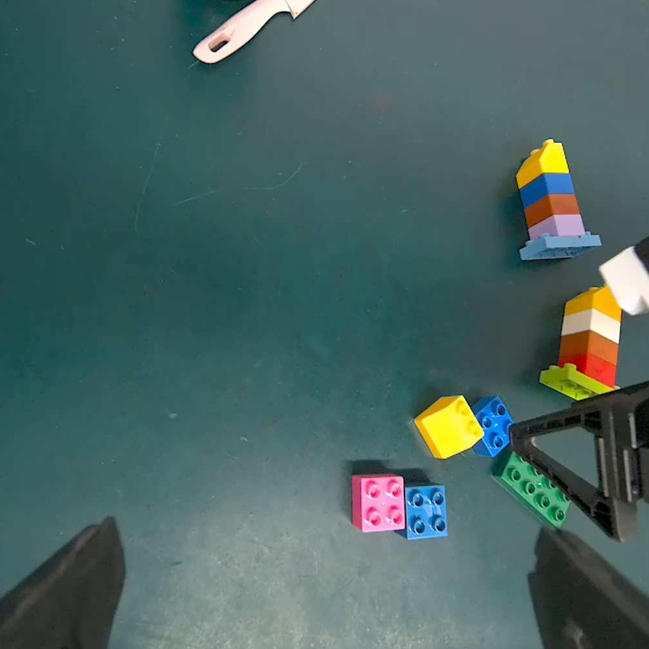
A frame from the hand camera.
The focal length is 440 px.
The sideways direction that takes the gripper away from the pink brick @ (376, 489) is left.
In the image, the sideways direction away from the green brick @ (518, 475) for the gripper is left.
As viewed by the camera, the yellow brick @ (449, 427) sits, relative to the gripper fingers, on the right.
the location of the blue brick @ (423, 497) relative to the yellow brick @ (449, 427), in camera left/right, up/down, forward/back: 2 cm to the left, 4 cm down and 1 cm back
